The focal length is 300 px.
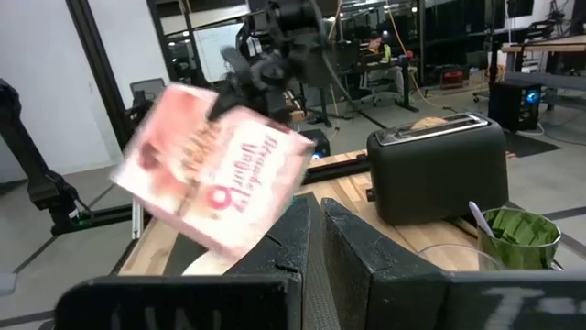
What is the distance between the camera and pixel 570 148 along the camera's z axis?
2.569 metres

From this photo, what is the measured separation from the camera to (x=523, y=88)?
115.72 inches

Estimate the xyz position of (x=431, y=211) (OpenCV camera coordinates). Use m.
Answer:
(0.272, 0.095, 0.576)

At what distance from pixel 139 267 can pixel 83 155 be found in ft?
13.289

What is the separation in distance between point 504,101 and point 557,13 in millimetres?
1039

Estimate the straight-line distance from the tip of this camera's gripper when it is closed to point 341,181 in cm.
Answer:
76.7

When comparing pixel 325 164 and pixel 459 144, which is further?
pixel 325 164

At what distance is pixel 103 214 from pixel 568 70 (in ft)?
13.491

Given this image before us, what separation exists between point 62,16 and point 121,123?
3.789 m

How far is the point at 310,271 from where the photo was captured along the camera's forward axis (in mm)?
533

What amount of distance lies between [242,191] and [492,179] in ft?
1.472

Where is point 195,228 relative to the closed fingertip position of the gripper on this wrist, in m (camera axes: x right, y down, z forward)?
(-0.153, 0.080, 0.335)

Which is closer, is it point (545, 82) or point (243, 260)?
point (243, 260)

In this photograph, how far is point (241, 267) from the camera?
6.4 cm

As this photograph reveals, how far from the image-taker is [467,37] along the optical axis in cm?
462.0

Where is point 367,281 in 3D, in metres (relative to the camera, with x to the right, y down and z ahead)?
(0.016, 0.025, 0.063)

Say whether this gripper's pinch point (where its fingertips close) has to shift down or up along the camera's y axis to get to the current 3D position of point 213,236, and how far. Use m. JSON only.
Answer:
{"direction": "down", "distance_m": 0.090}

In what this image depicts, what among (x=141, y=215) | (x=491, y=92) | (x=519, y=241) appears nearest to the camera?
(x=519, y=241)

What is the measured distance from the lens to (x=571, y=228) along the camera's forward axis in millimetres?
1675

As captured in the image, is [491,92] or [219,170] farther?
[491,92]

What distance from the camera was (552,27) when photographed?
3.094 meters

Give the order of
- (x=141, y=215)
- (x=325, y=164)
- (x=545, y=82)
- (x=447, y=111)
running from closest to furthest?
(x=141, y=215)
(x=325, y=164)
(x=545, y=82)
(x=447, y=111)

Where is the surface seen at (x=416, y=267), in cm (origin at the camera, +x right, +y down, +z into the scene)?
(2.6, 2.1, 6.1)

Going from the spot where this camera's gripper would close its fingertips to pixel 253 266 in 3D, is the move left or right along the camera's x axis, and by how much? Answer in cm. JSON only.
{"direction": "left", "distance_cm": 1.8}

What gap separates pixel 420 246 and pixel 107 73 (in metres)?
0.799

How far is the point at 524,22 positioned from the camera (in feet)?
11.102

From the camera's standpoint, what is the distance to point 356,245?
0.234 ft
